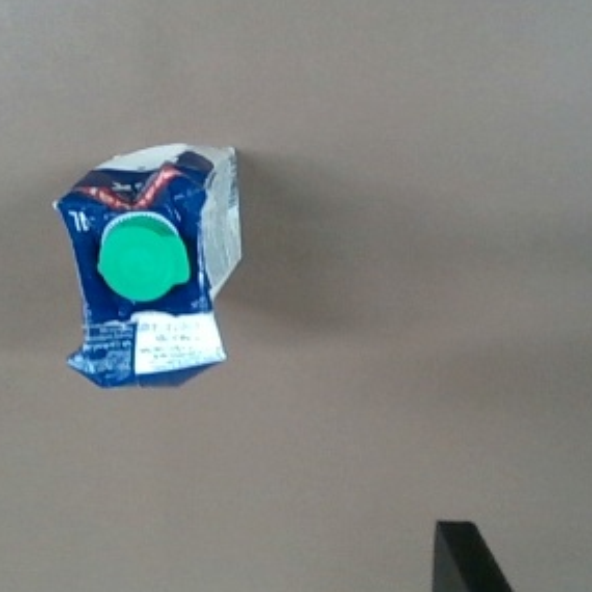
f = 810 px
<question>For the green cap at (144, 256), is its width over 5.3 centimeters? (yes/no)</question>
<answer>no</answer>
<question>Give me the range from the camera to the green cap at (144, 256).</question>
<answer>That's 29.6 centimeters.</answer>
